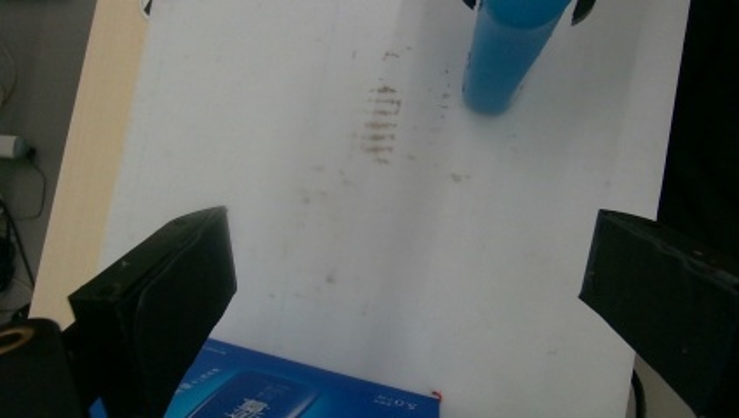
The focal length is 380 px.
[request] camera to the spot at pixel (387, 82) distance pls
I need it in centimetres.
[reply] 34.6 centimetres
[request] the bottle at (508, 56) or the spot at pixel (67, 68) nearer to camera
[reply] the bottle at (508, 56)
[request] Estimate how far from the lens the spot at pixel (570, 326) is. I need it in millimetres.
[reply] 304 millimetres
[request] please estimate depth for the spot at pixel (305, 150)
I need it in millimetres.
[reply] 355 millimetres
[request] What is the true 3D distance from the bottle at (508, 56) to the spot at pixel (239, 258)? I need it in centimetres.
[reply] 28.1 centimetres
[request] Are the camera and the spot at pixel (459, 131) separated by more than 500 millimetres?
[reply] no
